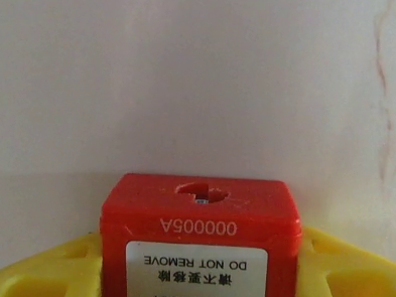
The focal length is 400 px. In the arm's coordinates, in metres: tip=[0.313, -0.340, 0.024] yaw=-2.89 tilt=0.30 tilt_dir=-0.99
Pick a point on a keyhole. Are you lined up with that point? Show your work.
Keyhole: at (206, 192)
Going straight down, the gripper lands at: (199, 253)
Offset right in the image ≈ 0.002 m
Offset up in the image ≈ 0.017 m
Image right, in the arm's axes = (cos(yaw), sin(yaw)) = (cos(-2.89), sin(-2.89)) = (-0.969, -0.249)
Image up, in the arm's axes = (-sin(yaw), cos(yaw)) = (0.249, -0.969)
Move = offset right × image right + offset up × image up = 0.002 × (-0.969, -0.249) + 0.017 × (0.249, -0.969) = (0.002, -0.017) m
Goal = tip + move = (0.313, -0.340) + (0.002, -0.017) = (0.315, -0.357) m
Distance to move = √(0.002² + (-0.017)²) = 0.017 m
Lined up (within 0.02 m)? 0.017 < 0.02, so yes
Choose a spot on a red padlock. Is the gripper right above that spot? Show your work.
Red padlock: at (198, 253)
Going straight down, the gripper lands at: (199, 253)
Offset right in the image ≈ 0.002 m
Offset up in the image ≈ 0.011 m
Image right, in the arm's axes = (cos(yaw), sin(yaw)) = (cos(-2.89), sin(-2.89)) = (-0.969, -0.249)
Image up, in the arm's axes = (-sin(yaw), cos(yaw)) = (0.249, -0.969)
Move = offset right × image right + offset up × image up = 0.002 × (-0.969, -0.249) + 0.011 × (0.249, -0.969) = (0.001, -0.011) m
Goal = tip + move = (0.313, -0.340) + (0.001, -0.011) = (0.314, -0.351) m
Distance to move = √(0.001² + (-0.011)²) = 0.011 m
Lined up (within 0.02 m)? 0.011 < 0.02, so yes
